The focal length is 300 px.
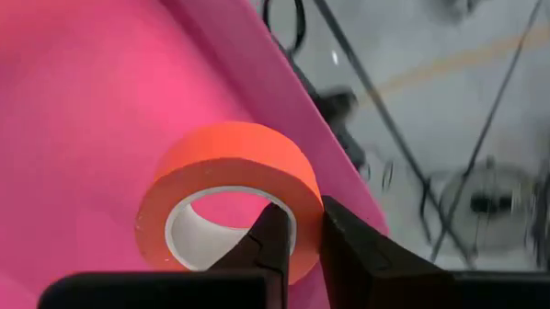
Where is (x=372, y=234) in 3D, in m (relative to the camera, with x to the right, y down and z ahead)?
(0.025, 0.020, 0.075)

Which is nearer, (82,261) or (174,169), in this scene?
(174,169)

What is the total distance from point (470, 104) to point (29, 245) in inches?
108.06

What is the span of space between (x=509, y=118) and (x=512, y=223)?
1350 mm

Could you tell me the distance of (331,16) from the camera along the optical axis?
143.0cm

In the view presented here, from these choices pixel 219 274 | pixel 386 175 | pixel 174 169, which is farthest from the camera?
pixel 386 175

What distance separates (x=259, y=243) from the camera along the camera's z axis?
0.069 metres

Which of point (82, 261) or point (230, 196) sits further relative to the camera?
point (230, 196)

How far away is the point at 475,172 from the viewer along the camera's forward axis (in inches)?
79.03

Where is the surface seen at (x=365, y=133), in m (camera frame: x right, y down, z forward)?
(0.471, -0.107, 1.553)

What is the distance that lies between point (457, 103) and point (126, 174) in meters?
2.498

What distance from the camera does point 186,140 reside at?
3.93 inches

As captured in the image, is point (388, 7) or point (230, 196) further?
point (388, 7)

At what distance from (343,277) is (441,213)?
219.8 centimetres

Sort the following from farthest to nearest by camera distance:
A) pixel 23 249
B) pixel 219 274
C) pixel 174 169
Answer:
pixel 23 249 > pixel 174 169 > pixel 219 274

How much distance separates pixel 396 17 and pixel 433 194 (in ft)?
3.694

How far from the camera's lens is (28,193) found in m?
0.157

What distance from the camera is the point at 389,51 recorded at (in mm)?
1695

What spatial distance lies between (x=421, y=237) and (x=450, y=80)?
1.134 m

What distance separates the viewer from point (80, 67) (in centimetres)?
17.4

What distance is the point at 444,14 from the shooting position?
2044mm

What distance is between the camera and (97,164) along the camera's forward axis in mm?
176

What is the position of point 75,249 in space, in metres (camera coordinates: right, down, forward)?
(-0.115, 0.055, 0.168)
